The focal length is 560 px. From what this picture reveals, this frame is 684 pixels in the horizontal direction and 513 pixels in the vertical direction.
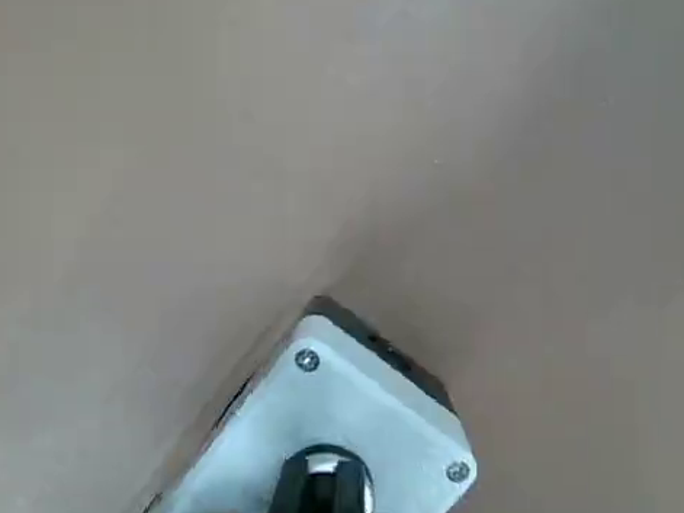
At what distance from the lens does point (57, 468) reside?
0.797 feet

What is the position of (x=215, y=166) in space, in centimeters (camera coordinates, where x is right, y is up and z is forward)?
(-4.9, 3.5, 22.4)

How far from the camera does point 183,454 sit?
240 mm

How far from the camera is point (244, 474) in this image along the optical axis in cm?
16.5

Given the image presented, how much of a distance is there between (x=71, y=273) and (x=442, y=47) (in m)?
0.172

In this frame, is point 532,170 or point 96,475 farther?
point 96,475

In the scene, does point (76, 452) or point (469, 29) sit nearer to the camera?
point (469, 29)

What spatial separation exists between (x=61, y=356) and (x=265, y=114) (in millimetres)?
132

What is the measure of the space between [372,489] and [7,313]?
17.0 cm

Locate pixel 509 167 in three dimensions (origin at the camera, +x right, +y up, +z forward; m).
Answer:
(0.066, 0.035, 0.221)

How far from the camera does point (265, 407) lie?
0.163 metres

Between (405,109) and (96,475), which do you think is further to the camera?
(96,475)

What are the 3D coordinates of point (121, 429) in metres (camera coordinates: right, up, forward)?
(-0.095, -0.074, 0.240)

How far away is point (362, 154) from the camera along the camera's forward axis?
0.222 metres

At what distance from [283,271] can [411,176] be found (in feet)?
0.208

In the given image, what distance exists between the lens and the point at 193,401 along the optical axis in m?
0.237

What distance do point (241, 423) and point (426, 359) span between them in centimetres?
9.4

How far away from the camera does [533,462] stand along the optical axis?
23.7cm

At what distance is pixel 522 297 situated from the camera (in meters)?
0.227

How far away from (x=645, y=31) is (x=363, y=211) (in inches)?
4.97

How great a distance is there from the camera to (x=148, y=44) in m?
0.219
